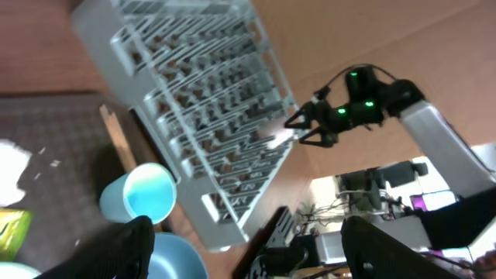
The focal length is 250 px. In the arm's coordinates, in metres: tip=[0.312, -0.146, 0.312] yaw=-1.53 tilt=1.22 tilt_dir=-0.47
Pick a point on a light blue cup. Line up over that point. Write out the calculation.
Light blue cup: pixel (140, 194)
Where the gripper would land: (1, 258)
Error right in the picture ≈ 0.123 m
Error up in the picture ≈ 0.094 m
Picture right, in the arm's axes = (cos(yaw), sin(yaw)) = (cos(-1.53), sin(-1.53)) = (0.041, -0.999)
Picture up, in the arm's axes = (-sin(yaw), cos(yaw)) = (0.999, 0.041)
Move = error right * picture right + error up * picture up = 0.123 * (0.041, -0.999) + 0.094 * (0.999, 0.041) = (0.099, -0.119) m
Goal = tip + move = (0.312, -0.146) + (0.099, -0.119) = (0.411, -0.265) m
Length of the move = sqrt(0.099^2 + (-0.119)^2) = 0.155 m
Already lined up (within 0.02 m)? 0.155 >= 0.02, so no
